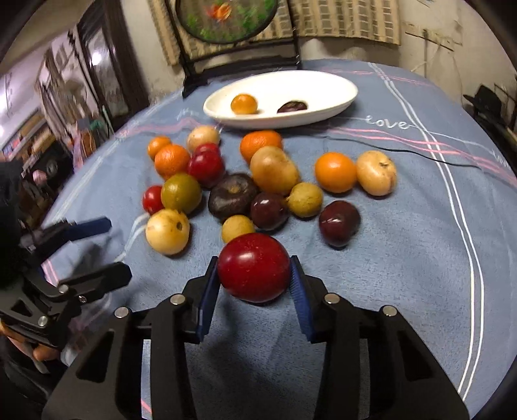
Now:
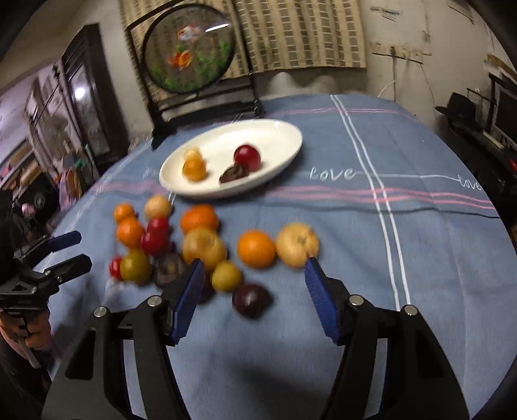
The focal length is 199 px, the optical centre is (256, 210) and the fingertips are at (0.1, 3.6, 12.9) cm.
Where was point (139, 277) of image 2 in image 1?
[187, 204]
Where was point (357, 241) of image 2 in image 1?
[423, 180]
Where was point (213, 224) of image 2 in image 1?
[279, 148]
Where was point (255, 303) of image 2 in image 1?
[348, 224]
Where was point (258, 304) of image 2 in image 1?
[351, 225]
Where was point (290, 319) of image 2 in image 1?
[382, 248]
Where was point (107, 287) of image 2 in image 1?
[136, 226]
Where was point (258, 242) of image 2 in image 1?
[341, 161]
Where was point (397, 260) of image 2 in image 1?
[457, 205]
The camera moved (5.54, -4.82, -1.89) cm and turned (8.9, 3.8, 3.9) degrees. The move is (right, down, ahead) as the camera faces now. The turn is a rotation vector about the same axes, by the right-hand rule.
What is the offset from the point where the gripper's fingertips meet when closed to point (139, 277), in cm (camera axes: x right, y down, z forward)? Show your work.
In image 1: (187, 204)
Lens distortion: too large to triangulate
Estimated depth ≈ 17.9 cm
Right of the camera ≈ -12.6 cm
Down from the camera ≈ 7.2 cm
Offset = (right, down, depth) - fingertips = (-12.6, 7.2, 17.9) - (0.1, 3.6, 12.9) = (-12.7, 3.6, 5.0) cm
Would closing now pinch that exact spot? no
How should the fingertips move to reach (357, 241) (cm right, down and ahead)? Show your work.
In image 1: (423, 180)
Lens distortion: too large to triangulate
Estimated depth ≈ 17.8 cm
Right of the camera ≈ 10.0 cm
Down from the camera ≈ 3.0 cm
Offset = (right, down, depth) - fingertips = (10.0, 3.0, 17.8) - (0.1, 3.6, 12.9) = (9.9, -0.6, 4.9) cm
Would closing now pinch that exact spot? no
